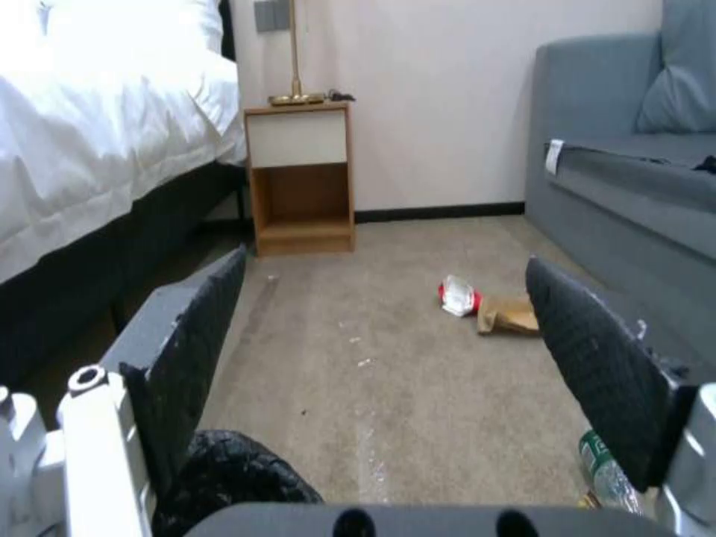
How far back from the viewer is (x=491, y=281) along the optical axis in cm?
121.7

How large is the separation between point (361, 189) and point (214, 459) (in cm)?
151.3

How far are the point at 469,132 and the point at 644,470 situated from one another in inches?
68.39

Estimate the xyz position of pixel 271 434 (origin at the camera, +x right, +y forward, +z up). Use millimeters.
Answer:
(-169, 721, -248)

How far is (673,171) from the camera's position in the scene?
862 millimetres

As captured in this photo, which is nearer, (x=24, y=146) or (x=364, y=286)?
(x=24, y=146)

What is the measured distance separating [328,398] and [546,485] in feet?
1.41

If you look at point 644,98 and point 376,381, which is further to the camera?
point 644,98

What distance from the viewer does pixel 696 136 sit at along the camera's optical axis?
120.4 centimetres

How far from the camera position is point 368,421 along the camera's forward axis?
74.2cm

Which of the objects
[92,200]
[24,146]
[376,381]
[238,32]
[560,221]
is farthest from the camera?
[238,32]

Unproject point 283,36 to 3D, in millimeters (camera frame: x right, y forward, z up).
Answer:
(-321, 1591, 760)

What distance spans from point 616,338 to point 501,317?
0.90m

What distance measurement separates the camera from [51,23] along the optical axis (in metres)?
1.42

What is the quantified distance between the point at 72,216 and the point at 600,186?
132.0 centimetres

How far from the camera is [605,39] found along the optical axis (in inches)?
56.74

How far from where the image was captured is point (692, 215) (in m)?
0.80

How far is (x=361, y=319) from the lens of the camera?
3.476ft

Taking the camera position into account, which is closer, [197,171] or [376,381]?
[376,381]

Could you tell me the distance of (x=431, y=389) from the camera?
2.648ft

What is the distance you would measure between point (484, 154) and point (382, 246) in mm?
617

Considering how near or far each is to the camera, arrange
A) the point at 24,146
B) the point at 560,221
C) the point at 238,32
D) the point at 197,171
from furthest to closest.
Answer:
the point at 238,32 > the point at 560,221 > the point at 197,171 > the point at 24,146

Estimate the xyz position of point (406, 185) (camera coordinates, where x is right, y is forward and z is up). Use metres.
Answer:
(0.234, 1.746, 0.294)
